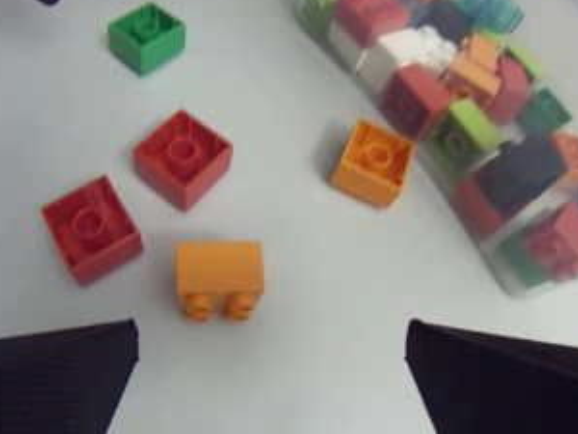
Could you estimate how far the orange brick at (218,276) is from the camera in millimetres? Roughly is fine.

152 millimeters or so.

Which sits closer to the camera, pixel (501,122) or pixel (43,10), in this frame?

The nearer one is pixel (501,122).

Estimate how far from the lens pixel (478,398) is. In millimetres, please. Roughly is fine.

Looks like 69 millimeters.

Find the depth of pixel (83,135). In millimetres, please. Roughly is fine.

It's 201 millimeters away.

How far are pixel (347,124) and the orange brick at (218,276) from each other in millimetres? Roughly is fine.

About 125 millimeters.

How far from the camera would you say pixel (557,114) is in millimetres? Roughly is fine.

141 millimeters.

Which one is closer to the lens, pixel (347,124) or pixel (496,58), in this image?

It looks like pixel (496,58) is nearer.

